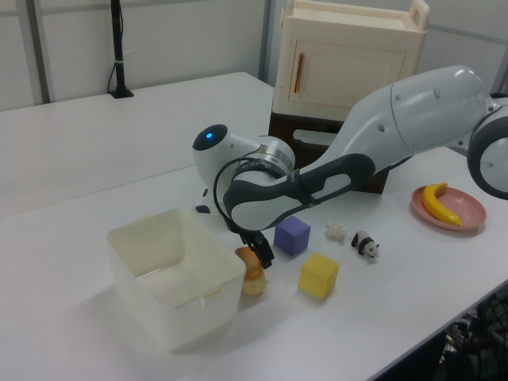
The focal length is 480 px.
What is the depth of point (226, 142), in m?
0.823
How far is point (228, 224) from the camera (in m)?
0.967
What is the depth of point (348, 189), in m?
0.723
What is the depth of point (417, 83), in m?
0.661
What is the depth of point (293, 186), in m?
0.730
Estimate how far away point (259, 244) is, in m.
0.965
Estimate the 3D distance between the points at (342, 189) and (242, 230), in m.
0.303
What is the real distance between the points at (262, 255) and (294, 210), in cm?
24.4
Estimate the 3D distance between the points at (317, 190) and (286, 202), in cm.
5.2
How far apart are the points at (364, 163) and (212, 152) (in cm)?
26.5
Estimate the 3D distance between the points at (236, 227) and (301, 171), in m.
0.274
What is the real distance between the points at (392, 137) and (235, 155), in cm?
27.8
